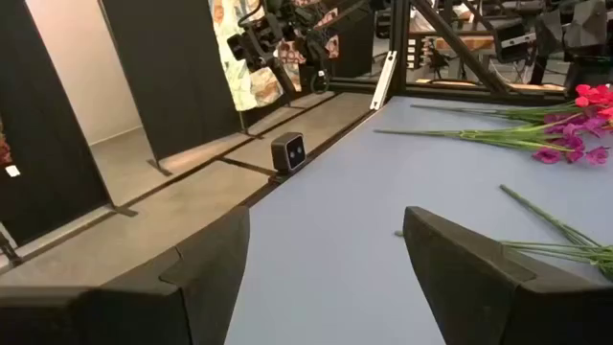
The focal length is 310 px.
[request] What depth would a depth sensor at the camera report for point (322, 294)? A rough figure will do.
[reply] about 255 mm
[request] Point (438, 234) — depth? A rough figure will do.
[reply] about 86 mm
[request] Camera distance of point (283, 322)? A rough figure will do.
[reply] about 236 mm
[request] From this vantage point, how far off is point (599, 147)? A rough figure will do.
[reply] about 423 mm
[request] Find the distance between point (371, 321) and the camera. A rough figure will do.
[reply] about 230 mm
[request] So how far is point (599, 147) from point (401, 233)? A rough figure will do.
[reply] about 343 mm
